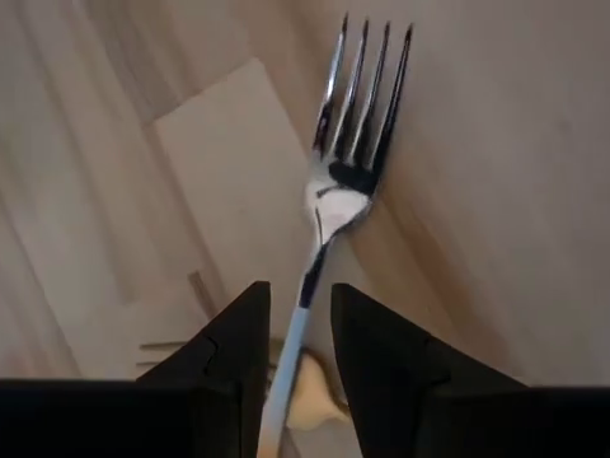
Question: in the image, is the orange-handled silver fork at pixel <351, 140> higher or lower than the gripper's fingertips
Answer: higher

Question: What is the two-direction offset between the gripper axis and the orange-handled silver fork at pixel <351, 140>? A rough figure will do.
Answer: right: 1 centimeter, up: 4 centimeters

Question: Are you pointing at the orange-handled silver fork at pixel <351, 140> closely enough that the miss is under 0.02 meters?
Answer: no

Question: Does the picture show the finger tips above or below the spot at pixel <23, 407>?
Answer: above

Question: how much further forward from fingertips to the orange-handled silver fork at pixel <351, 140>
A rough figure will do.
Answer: 3 centimeters

